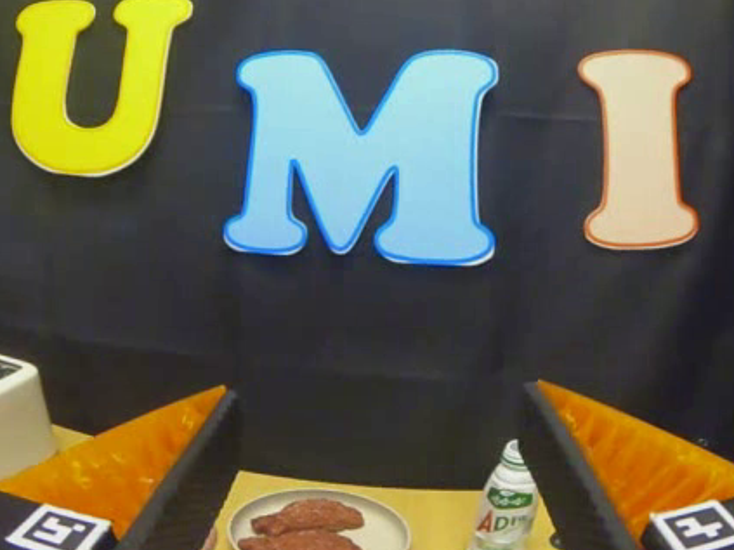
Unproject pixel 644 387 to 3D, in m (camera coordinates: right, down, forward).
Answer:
(0.371, 0.193, 0.702)

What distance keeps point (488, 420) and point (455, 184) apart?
356 millimetres

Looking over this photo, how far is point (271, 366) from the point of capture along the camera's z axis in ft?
2.399

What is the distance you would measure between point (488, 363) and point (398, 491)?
0.234m

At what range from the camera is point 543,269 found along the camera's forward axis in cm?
68.1

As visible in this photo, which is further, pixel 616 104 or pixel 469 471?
pixel 469 471

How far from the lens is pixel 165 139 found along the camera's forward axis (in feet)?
2.262

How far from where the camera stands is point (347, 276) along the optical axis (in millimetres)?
701

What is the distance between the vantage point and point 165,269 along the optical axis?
2.363 feet

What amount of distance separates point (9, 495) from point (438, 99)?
659mm

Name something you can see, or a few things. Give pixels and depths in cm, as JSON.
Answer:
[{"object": "small bottle", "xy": [504, 510], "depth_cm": 49.2}, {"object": "round plate", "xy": [379, 540], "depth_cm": 57.8}]

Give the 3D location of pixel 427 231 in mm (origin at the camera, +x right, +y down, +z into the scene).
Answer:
(73, -59, 682)

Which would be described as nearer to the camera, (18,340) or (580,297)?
(580,297)

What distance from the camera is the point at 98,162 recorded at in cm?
69.9

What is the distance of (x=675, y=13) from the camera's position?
0.609 m

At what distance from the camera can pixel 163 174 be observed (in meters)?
0.698

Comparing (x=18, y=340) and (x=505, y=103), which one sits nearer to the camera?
(x=505, y=103)

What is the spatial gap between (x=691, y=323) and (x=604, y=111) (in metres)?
0.349
